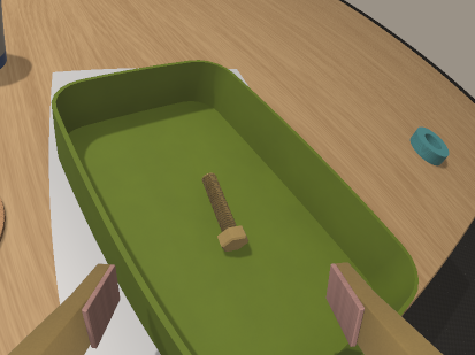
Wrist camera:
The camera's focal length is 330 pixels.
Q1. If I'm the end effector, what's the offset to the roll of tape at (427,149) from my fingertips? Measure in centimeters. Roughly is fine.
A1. 28 cm right, then 3 cm up, then 27 cm forward

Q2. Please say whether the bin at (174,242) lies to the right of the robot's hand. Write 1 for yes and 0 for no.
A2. 0

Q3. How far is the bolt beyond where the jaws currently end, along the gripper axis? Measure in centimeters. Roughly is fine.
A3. 9 cm

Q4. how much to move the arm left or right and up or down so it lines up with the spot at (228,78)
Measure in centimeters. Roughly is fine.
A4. 1 cm right, then 10 cm up

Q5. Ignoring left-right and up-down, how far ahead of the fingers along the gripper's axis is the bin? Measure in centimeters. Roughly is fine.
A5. 9 cm

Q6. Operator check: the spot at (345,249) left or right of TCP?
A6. right

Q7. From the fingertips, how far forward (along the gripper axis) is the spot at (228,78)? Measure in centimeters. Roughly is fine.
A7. 20 cm

